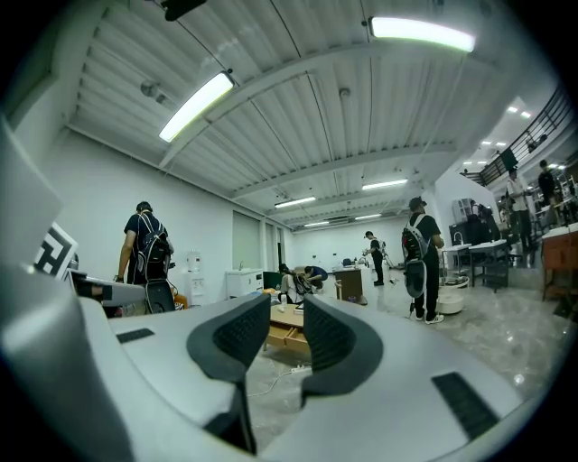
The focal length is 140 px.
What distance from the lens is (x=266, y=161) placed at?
2.482m

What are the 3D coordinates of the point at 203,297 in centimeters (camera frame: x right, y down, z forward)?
(-160.5, 133.5, 222.0)

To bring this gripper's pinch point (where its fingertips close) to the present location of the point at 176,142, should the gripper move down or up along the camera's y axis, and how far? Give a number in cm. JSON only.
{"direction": "up", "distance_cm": 128.6}

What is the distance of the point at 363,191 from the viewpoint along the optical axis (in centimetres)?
393.7

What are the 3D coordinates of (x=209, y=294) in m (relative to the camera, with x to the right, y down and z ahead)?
(-1.741, 1.505, 2.662)

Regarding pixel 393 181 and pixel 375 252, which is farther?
pixel 375 252

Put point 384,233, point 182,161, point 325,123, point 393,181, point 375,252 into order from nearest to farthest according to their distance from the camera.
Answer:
point 325,123 < point 182,161 < point 393,181 < point 375,252 < point 384,233

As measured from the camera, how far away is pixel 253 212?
4.794 meters

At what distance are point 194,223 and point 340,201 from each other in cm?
413.4

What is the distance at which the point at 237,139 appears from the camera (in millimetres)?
1881

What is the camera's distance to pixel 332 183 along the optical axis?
3460mm

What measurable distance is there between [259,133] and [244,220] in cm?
309.5

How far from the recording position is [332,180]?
3327 mm

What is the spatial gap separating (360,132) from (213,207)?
353.2cm

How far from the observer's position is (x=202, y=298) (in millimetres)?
2196

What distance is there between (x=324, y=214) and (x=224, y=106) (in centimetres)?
475.3

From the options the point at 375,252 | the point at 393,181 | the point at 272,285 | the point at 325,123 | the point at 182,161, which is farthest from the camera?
the point at 272,285

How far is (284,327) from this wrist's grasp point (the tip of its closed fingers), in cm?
149.5

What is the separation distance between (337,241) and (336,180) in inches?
109.86

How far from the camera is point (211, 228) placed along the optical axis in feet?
10.060

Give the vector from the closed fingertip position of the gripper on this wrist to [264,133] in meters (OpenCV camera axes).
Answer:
(-0.349, -1.498, 1.740)

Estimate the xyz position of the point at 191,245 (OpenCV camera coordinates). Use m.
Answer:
(-2.012, 0.381, 2.535)

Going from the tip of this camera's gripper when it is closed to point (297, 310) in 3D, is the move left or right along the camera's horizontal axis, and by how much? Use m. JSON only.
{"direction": "right", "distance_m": 0.118}

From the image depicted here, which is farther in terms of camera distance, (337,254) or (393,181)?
(337,254)

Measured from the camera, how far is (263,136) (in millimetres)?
1894

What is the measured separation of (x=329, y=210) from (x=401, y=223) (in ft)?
10.766
